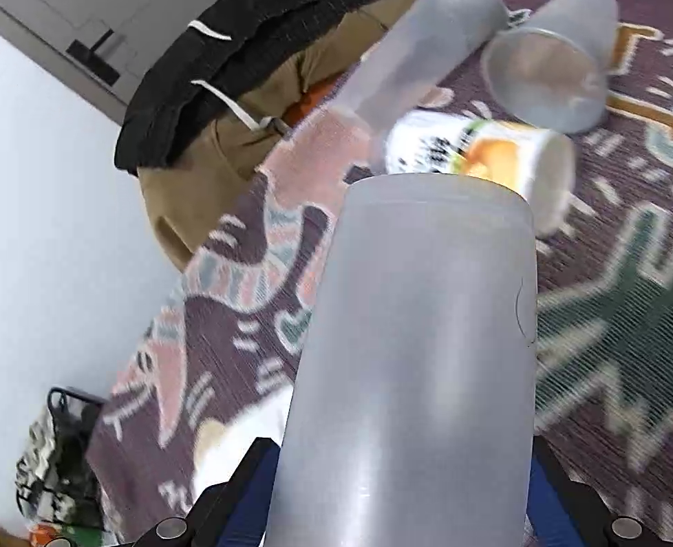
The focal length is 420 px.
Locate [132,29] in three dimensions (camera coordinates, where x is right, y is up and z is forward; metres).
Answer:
(-0.743, 0.875, 1.195)

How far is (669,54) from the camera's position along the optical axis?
236 mm

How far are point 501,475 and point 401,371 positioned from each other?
0.109 ft

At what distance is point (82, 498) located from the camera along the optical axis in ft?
4.94

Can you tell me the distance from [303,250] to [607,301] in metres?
0.24

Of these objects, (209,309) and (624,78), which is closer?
(624,78)

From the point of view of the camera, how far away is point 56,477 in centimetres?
138.7

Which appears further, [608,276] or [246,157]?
[246,157]

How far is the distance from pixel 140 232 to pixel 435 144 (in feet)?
5.08

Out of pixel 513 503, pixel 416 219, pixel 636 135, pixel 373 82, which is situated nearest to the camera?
pixel 513 503

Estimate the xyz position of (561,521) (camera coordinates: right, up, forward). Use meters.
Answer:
(0.046, -0.051, 0.068)

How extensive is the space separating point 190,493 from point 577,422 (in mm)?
304

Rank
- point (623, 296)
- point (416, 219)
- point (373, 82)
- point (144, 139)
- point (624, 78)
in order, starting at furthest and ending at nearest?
point (144, 139)
point (373, 82)
point (624, 78)
point (623, 296)
point (416, 219)

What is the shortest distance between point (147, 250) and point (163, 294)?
211 mm

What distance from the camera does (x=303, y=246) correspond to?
14.40 inches

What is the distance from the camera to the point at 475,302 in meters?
0.09

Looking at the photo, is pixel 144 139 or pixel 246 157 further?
pixel 246 157

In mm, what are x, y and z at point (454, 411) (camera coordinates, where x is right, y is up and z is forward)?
(25, -29, 83)

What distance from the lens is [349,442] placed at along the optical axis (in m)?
0.09

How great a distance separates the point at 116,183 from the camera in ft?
4.64

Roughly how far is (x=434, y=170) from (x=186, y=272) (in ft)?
0.84

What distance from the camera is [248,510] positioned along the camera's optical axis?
8.4cm

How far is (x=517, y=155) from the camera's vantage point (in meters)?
0.20
